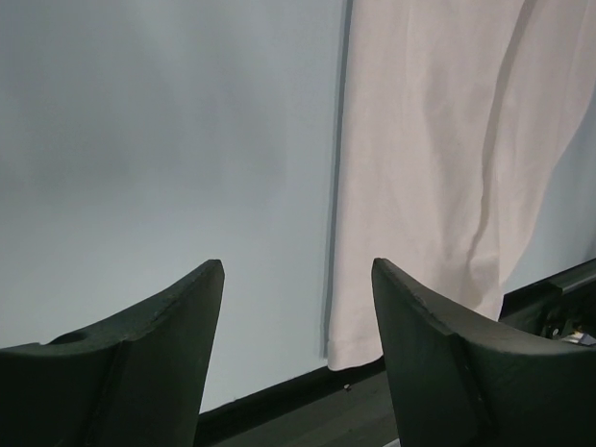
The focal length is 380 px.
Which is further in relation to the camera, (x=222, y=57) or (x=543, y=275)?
(x=543, y=275)

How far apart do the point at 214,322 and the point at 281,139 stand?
105mm

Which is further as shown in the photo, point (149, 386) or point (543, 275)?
point (543, 275)

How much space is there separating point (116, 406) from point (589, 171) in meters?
0.443

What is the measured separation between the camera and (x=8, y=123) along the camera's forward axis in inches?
5.85

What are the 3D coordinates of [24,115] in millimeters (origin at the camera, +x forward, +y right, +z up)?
(150, -110, 43)

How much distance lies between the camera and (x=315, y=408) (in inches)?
12.69

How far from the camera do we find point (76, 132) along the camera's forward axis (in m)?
0.159

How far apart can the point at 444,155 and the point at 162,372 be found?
9.18 inches

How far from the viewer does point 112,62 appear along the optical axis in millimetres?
155

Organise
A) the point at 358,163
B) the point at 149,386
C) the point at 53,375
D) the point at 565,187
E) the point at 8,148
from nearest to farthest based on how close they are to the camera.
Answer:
the point at 53,375 < the point at 149,386 < the point at 8,148 < the point at 358,163 < the point at 565,187

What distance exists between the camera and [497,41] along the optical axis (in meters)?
0.233

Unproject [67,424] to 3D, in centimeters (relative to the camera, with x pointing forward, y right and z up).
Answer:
(5.8, -3.5, -3.1)

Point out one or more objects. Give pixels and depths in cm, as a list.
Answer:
- dark rail (278, 405): 30.6 cm

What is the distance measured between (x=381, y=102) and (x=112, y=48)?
13.8 cm

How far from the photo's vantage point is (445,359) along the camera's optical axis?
0.254 feet

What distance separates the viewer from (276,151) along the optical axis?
0.666 ft

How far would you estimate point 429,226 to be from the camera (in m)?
0.285
